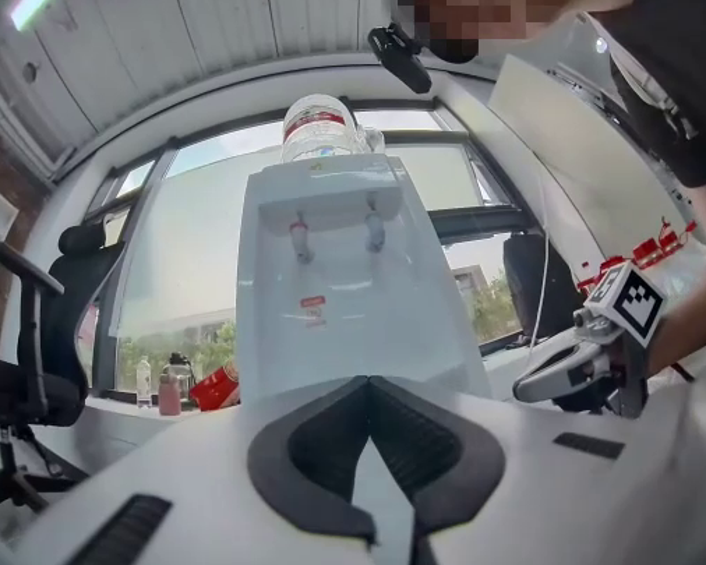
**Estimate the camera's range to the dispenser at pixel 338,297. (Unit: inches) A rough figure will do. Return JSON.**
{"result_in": 11}

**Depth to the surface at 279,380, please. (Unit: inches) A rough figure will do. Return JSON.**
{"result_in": 9}

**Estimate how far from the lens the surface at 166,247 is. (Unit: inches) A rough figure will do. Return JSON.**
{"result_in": 41}

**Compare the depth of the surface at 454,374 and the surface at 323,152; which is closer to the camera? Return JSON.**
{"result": "surface at 454,374"}

